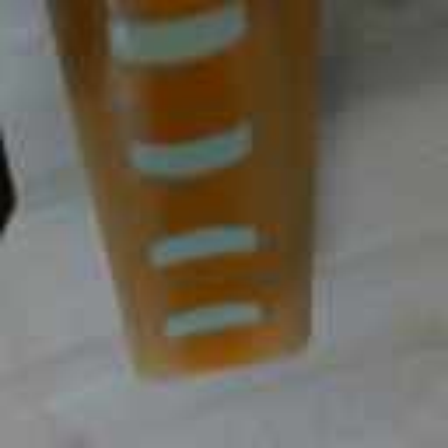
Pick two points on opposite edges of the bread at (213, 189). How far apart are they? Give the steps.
Real span ≈ 4.3 cm
Opposite edges: (92, 189), (313, 189)
Apparent span = 313 - 92 = 221 px
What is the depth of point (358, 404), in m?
0.153
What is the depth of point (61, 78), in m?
0.093
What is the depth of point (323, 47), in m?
0.094
